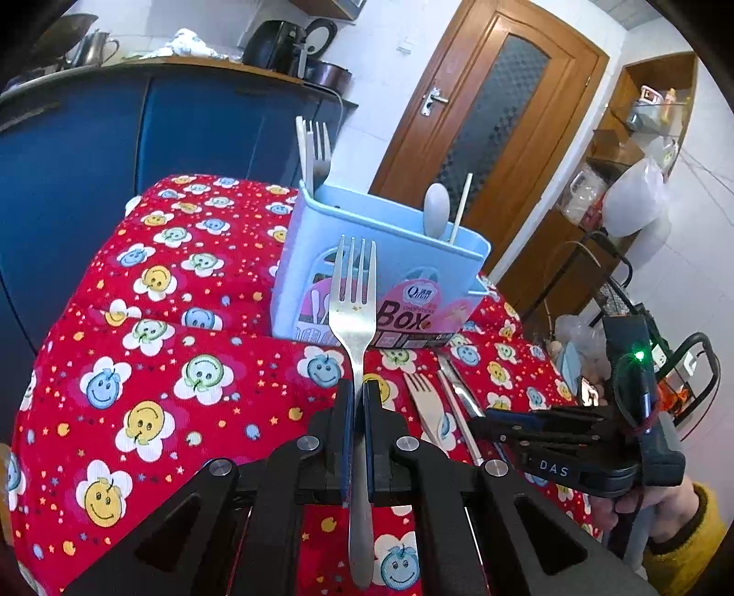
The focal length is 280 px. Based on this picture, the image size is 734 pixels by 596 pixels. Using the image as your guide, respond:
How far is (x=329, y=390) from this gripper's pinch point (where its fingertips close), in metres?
0.070

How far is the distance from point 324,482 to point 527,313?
2.482ft

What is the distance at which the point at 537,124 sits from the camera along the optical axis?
3.370ft

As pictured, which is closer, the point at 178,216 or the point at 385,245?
the point at 385,245

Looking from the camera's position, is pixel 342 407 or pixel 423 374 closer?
pixel 342 407

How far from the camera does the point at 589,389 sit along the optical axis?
1.403ft

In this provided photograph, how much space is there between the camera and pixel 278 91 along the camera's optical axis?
69.6 centimetres

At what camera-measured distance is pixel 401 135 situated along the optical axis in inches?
50.61

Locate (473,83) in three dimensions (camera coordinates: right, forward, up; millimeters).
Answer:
(578, 1008, 1186)

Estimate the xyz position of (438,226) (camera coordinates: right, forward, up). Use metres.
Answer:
(0.071, 0.245, 0.081)

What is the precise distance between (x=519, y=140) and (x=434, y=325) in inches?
58.49

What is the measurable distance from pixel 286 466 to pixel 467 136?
1598mm

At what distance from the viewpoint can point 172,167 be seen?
52.2 centimetres

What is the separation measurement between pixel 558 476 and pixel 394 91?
1.665 m

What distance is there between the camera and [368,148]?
1395 millimetres

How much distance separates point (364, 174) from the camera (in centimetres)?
148.9

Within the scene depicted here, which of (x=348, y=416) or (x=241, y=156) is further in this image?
(x=241, y=156)

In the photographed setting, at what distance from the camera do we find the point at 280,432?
15.8 cm

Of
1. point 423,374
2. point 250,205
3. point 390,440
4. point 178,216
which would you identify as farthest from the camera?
point 250,205

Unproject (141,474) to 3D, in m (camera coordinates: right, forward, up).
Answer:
(-0.120, 0.101, -0.088)

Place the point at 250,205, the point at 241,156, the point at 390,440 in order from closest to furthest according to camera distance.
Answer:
the point at 390,440
the point at 250,205
the point at 241,156

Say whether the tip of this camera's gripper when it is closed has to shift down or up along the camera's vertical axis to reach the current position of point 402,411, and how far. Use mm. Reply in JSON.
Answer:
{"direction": "down", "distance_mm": 38}

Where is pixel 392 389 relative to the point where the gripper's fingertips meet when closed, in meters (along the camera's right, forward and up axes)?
(0.025, 0.084, -0.023)

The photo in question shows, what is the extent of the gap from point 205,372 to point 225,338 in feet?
0.118

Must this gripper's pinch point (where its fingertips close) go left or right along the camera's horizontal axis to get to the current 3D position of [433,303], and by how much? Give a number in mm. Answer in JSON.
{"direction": "right", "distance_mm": 61}

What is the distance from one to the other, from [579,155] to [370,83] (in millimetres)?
1193

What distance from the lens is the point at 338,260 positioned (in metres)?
0.153
